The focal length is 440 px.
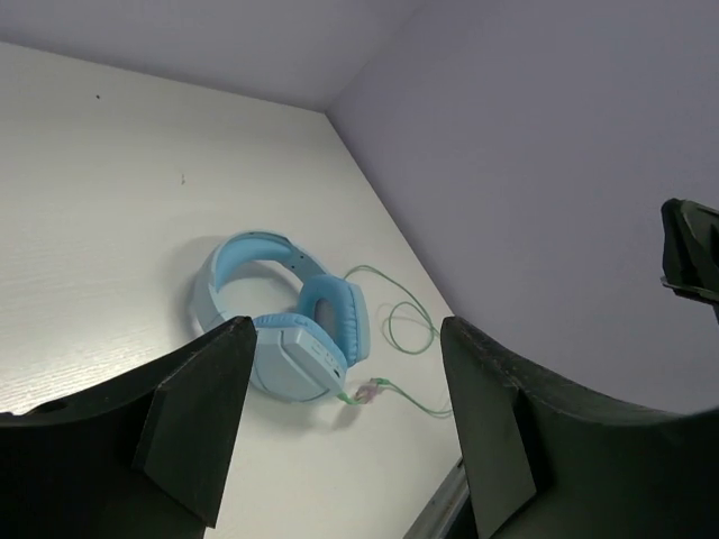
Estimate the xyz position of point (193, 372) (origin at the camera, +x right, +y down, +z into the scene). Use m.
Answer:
(-0.038, 0.022, 0.098)

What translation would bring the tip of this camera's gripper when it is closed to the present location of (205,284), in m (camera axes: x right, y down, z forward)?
(-0.152, -0.007, 0.290)

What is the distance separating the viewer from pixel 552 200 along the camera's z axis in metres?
0.759

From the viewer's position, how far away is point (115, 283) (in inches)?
16.59

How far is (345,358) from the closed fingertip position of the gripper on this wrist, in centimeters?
34.0

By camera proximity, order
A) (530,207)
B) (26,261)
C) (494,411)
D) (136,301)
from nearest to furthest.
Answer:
(494,411)
(26,261)
(136,301)
(530,207)

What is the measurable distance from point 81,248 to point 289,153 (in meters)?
0.425

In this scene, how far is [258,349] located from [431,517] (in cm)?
31.1

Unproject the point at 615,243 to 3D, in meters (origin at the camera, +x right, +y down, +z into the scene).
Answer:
(0.414, -0.054, 0.716)

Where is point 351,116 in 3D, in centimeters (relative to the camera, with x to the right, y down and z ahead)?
(-2.5, -34.3, 94.2)

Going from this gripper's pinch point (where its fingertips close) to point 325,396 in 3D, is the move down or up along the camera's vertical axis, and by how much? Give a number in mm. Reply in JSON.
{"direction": "down", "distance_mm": 110}

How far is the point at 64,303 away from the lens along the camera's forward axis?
379 millimetres

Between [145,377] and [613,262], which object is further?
[613,262]

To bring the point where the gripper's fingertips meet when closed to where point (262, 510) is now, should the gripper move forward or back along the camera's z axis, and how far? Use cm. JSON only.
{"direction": "forward", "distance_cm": 25.3}

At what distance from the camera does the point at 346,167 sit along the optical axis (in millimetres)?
894

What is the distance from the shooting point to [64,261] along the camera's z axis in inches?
15.68

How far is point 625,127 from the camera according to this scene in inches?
26.88

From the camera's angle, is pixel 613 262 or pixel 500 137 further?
pixel 500 137

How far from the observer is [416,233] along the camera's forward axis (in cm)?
91.0

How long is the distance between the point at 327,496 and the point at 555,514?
441 millimetres

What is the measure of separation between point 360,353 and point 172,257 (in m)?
0.235

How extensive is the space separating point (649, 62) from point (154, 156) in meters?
0.717

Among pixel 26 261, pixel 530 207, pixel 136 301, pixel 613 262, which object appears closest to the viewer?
pixel 26 261

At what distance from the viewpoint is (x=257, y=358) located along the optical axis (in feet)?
1.411

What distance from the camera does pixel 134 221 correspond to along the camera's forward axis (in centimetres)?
47.3

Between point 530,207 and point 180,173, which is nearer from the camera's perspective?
point 180,173

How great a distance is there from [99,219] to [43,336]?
140mm
